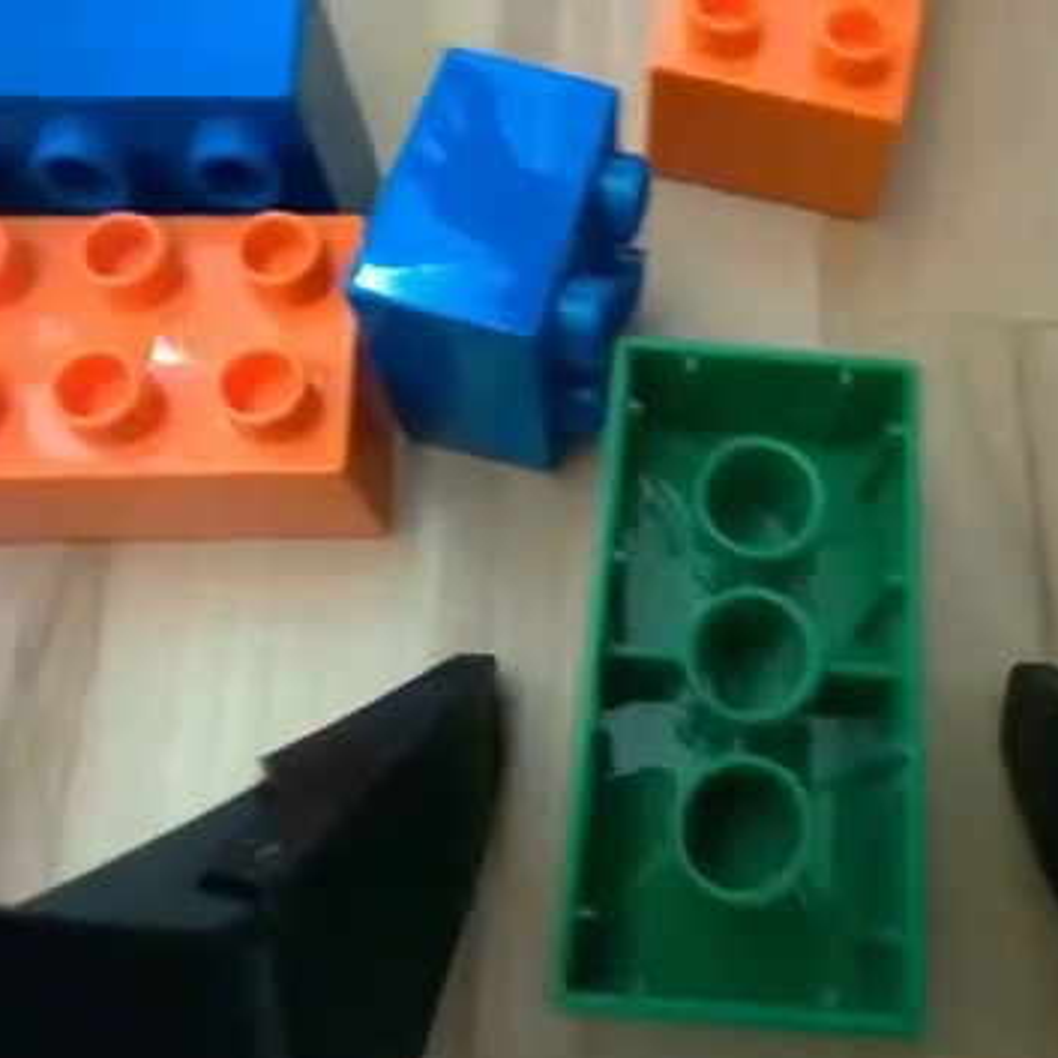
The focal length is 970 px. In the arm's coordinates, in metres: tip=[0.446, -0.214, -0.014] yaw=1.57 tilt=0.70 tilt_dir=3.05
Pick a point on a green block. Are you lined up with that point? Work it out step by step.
Green block: at (747, 675)
Spot straight below the gripper: (760, 718)
Offset right in the image ≈ -0.004 m
Offset up in the image ≈ 0.000 m
Image right, in the arm's axes = (cos(yaw), sin(yaw)) = (cos(1.57), sin(1.57)) = (0.001, 1.000)
Image up, in the arm's axes = (-sin(yaw), cos(yaw)) = (-1.000, 0.001)
Move = offset right · image right + offset up · image up = -0.004 · (0.001, 1.000) + 0.000 · (-1.000, 0.001) = (0.000, -0.004) m
Target = tip + move = (0.446, -0.214) + (0.000, -0.004) = (0.446, -0.218) m
Length of the move = √(0.000² + (-0.004)²) = 0.004 m
Lined up (within 0.02 m)? 0.004 < 0.02, so yes
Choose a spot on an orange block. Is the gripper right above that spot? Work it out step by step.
Orange block: at (34, 379)
Spot straight below the gripper: (760, 718)
Offset right in the image ≈ -0.073 m
Offset up in the image ≈ 0.028 m
Image right, in the arm's axes = (cos(yaw), sin(yaw)) = (cos(1.57), sin(1.57)) = (0.001, 1.000)
Image up, in the arm's axes = (-sin(yaw), cos(yaw)) = (-1.000, 0.001)
Move = offset right · image right + offset up · image up = -0.073 · (0.001, 1.000) + 0.028 · (-1.000, 0.001) = (-0.028, -0.073) m
Target = tip + move = (0.446, -0.214) + (-0.028, -0.073) = (0.418, -0.287) m
Length of the move = √((-0.028)² + (-0.073)²) = 0.078 m
Lined up (within 0.02 m)? 0.078 ≥ 0.02, so no
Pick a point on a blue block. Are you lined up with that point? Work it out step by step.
Blue block: at (490, 256)
Spot straight below the gripper: (760, 718)
Offset right in the image ≈ -0.028 m
Offset up in the image ≈ 0.036 m
Image right, in the arm's axes = (cos(yaw), sin(yaw)) = (cos(1.57), sin(1.57)) = (0.001, 1.000)
Image up, in the arm's axes = (-sin(yaw), cos(yaw)) = (-1.000, 0.001)
Move = offset right · image right + offset up · image up = -0.028 · (0.001, 1.000) + 0.036 · (-1.000, 0.001) = (-0.036, -0.028) m
Target = tip + move = (0.446, -0.214) + (-0.036, -0.028) = (0.410, -0.242) m
Length of the move = √((-0.036)² + (-0.028)²) = 0.046 m
Lined up (within 0.02 m)? 0.046 ≥ 0.02, so no
